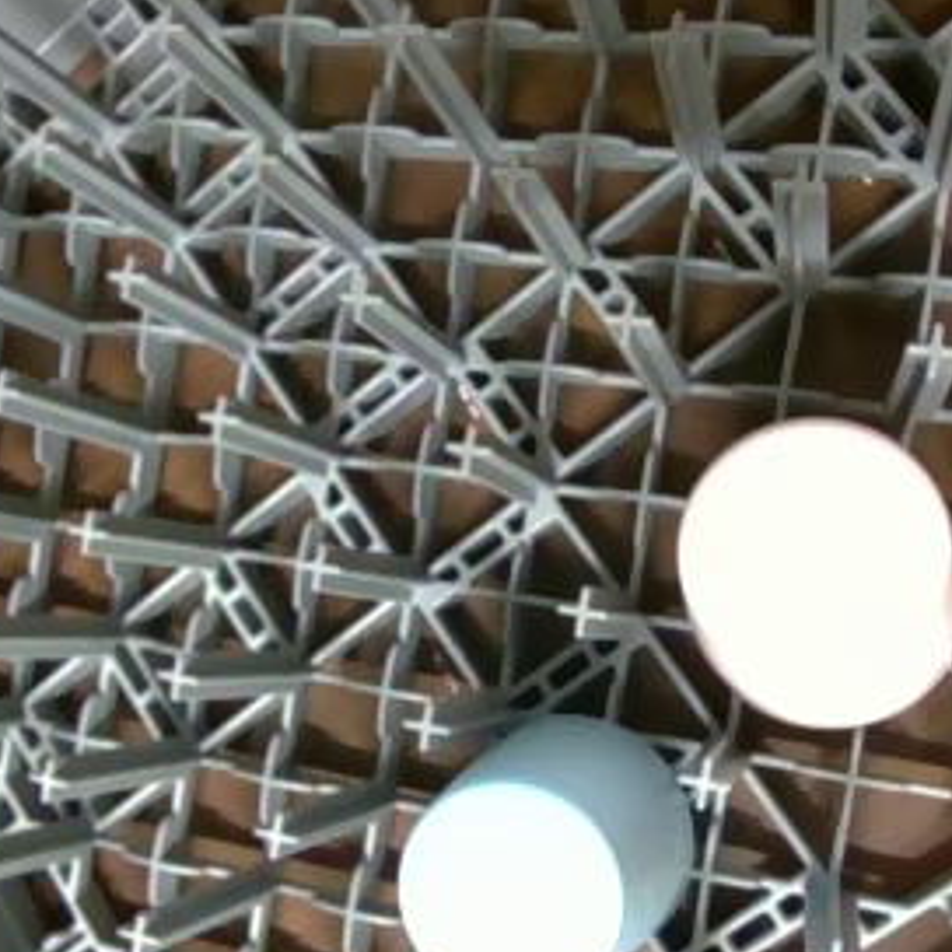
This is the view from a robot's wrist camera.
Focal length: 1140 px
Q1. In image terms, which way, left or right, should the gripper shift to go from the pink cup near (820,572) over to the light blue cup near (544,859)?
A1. left

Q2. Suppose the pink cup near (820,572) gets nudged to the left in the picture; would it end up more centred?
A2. yes

